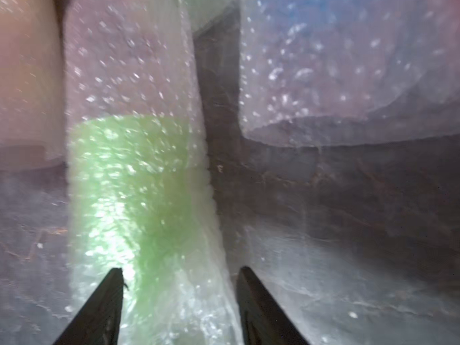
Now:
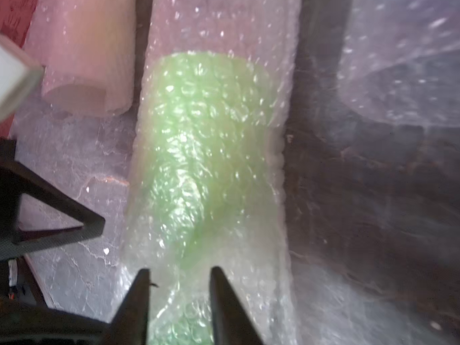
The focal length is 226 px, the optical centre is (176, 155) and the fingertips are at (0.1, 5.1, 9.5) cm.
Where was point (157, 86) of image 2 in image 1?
[76, 153]
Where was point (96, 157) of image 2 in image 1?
[44, 210]
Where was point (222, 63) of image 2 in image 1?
[130, 124]
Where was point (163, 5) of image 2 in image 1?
[72, 75]
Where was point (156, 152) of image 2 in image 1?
[86, 218]
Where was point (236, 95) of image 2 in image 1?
[149, 150]
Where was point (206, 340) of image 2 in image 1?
out of view
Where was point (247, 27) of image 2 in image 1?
[147, 87]
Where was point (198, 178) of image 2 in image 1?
[127, 236]
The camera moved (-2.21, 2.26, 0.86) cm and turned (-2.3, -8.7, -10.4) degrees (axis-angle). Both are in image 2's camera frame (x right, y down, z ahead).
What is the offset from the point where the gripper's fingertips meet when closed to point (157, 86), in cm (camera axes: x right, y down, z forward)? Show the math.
In image 1: (76, 153)
Lens distortion: small, but non-square pixels can throw off triangulation
Depth ≈ 13.3 cm
Right of the camera ≈ -1.1 cm
Down from the camera ≈ -3.8 cm
Offset = (right, down, depth) - fingertips = (-1.1, -3.8, 13.3) - (0.1, 5.1, 9.5) = (-1.2, -8.9, 3.8) cm
Would closing now pinch that exact spot? no
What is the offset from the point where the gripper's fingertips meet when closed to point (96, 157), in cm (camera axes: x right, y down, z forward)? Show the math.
In image 1: (44, 210)
Lens distortion: small, but non-square pixels can throw off triangulation
Depth ≈ 29.5 cm
Right of the camera = (x - centre x) × depth / focal length = (96 - 176) × 29.5 / 226 = -10.4 cm
Down from the camera = (y - centre y) × depth / focal length = (157 - 155) × 29.5 / 226 = 0.3 cm
Offset = (right, down, depth) - fingertips = (-10.4, 0.3, 29.5) - (0.1, 5.1, 9.5) = (-10.5, -4.8, 20.0) cm
Would closing now pinch that exact spot? no
